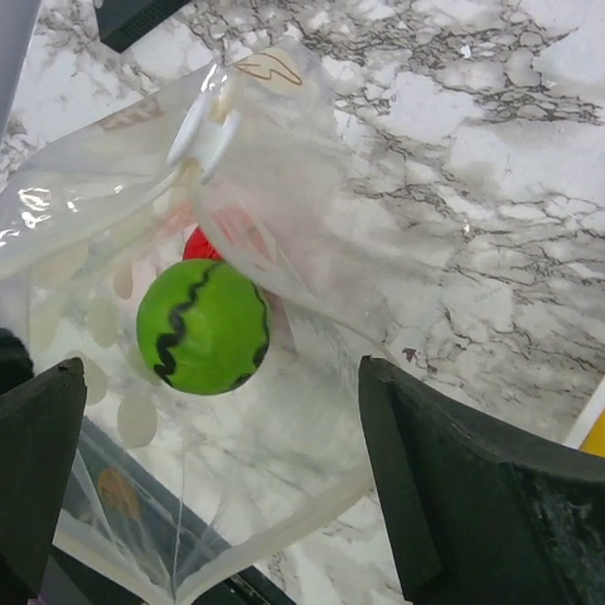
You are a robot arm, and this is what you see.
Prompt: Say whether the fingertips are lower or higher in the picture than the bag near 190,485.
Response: higher

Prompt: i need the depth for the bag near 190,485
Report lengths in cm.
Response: 42.3 cm

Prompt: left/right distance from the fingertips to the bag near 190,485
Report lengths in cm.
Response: 3.9 cm left

